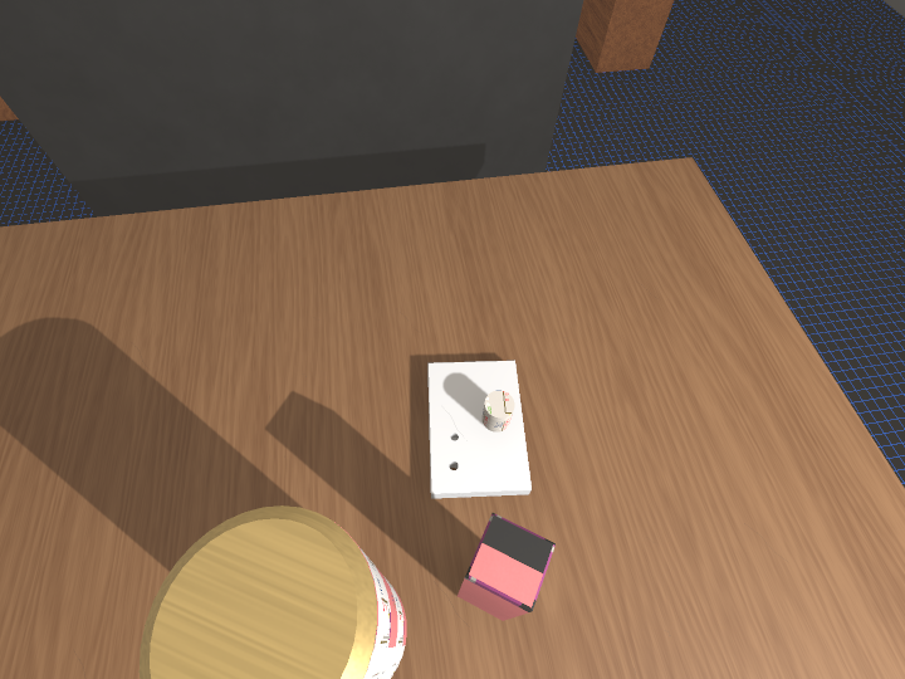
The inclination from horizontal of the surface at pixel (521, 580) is 0 degrees.
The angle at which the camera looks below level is 59 degrees.
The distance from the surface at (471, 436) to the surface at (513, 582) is 4 in.
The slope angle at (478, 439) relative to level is 0 degrees.
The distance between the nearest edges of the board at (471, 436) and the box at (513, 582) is 1 in.
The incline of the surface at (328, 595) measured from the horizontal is 0 degrees.
